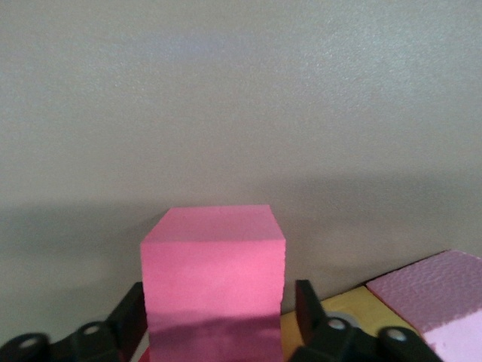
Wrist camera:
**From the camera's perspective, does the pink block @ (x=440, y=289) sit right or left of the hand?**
right

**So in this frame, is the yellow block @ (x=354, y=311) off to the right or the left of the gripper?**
right

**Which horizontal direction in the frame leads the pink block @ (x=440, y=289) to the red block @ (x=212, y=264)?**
left

